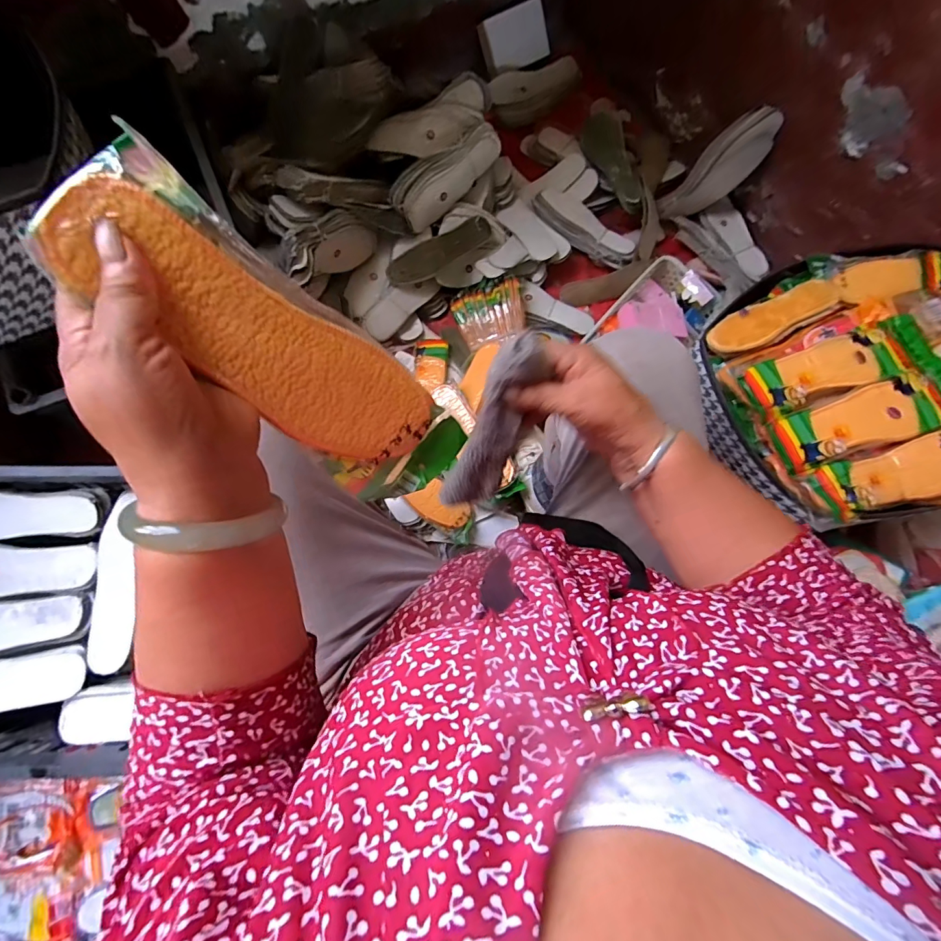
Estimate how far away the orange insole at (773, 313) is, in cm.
60.4
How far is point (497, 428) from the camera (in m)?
0.37
